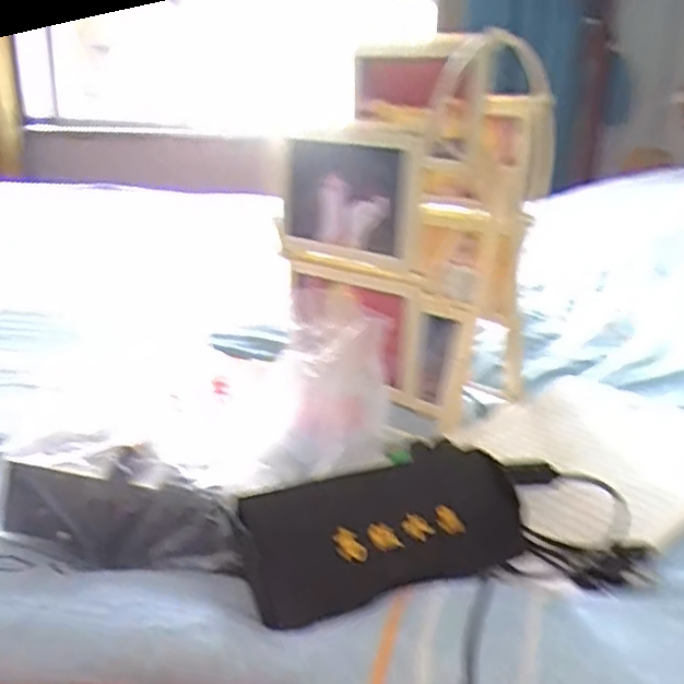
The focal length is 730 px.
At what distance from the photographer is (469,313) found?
0.576 metres

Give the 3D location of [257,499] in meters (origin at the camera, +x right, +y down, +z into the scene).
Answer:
(-0.041, 0.076, 0.352)

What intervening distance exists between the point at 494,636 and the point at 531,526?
0.319 feet

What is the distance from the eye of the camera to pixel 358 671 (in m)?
0.298

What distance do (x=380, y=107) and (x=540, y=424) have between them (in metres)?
0.282

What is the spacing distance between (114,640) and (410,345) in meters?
0.314

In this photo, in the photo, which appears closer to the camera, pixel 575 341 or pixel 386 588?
pixel 386 588

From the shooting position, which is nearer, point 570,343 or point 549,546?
point 549,546

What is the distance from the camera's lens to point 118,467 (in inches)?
15.04

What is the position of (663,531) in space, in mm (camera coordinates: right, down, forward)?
(186, 109, 420)

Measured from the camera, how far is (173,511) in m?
0.365

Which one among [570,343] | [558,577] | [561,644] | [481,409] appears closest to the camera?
[561,644]

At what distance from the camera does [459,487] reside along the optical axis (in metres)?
0.398

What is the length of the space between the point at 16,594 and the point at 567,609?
0.850ft

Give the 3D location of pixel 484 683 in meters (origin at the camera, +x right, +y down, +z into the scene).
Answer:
(0.058, 0.140, 0.298)

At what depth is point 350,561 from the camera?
1.145 ft

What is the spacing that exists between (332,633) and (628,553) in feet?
0.606

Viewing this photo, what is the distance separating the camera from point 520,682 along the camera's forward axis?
11.92 inches

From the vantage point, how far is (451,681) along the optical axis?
0.300 metres

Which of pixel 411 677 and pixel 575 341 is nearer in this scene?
pixel 411 677

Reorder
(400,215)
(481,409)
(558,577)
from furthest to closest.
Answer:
(481,409) → (400,215) → (558,577)

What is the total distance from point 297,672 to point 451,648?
0.067 meters

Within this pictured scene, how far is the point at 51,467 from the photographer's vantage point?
1.231 ft
